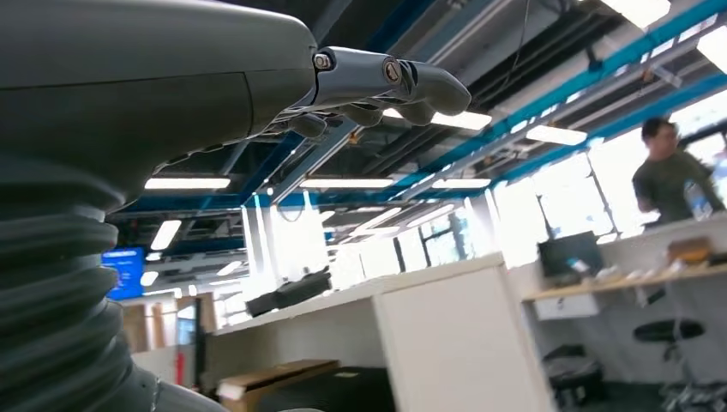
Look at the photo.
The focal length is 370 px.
how far away is point (389, 321) from the camera in this shot
Answer in cm.
36.1 centimeters
